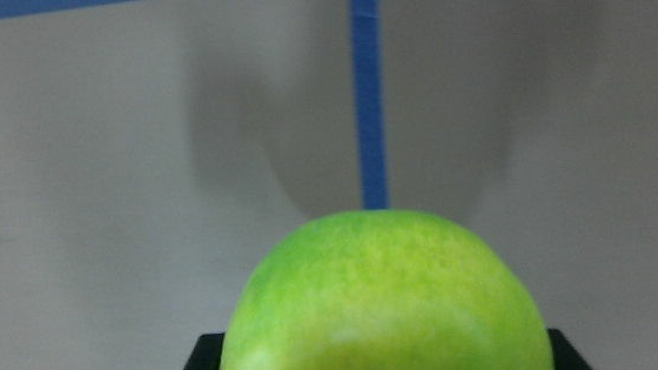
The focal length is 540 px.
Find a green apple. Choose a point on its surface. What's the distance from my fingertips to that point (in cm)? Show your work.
Where the fingertips would meet: pixel (376, 347), depth ≈ 16.0 cm
Green apple: pixel (380, 321), depth ≈ 12.1 cm
Ahead = object depth − fingertip depth = 12.1 − 16.0 = -3.9 cm
Right of the fingertips ≈ -0.2 cm
Down from the fingertips ≈ -2.0 cm
Distance = √(ahead² + right² + down²) = √((-3.9)² + (-0.2)² + (-2.0)²) = 4.4 cm
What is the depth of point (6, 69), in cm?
19.3
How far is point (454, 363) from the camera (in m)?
0.120
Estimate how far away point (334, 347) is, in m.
0.120
